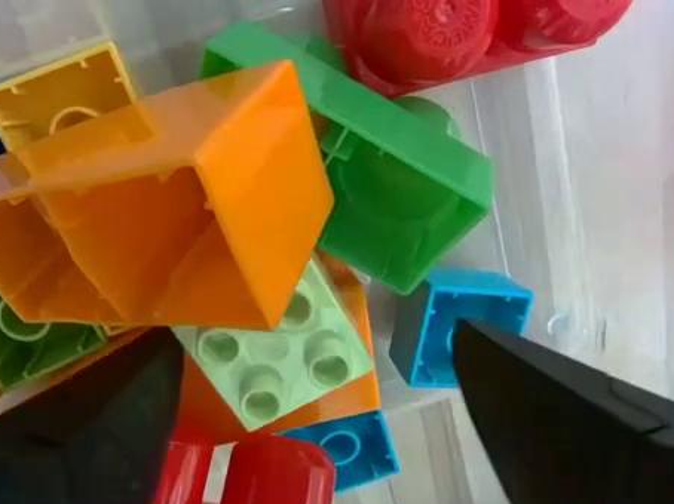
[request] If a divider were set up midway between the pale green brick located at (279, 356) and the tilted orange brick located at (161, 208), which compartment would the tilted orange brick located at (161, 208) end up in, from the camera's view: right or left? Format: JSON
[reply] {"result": "left"}
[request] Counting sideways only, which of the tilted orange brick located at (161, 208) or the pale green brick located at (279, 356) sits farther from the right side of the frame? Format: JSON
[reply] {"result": "the tilted orange brick"}
